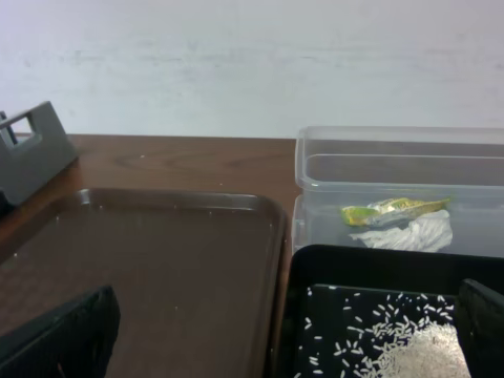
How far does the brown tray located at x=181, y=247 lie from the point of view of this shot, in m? 0.366 m
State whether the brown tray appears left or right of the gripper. left
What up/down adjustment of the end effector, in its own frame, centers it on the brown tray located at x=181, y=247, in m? 0.139 m down
